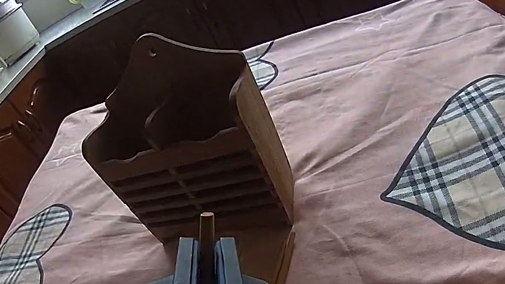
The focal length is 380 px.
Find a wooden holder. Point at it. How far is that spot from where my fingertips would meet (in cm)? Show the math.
Where the fingertips would meet: pixel (205, 254), depth ~ 12.9 cm
Wooden holder: pixel (151, 141), depth ~ 28.4 cm
Forward = object depth - fingertip depth = 28.4 - 12.9 = 15.5 cm
Right of the fingertips ~ -3.9 cm
Down from the fingertips ~ -4.4 cm
Distance = sqrt(forward**2 + right**2 + down**2) = sqrt(15.5**2 + (-3.9)**2 + (-4.4)**2) = 16.6 cm
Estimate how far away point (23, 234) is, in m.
0.510
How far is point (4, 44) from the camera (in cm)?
155.0
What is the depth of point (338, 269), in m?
0.267
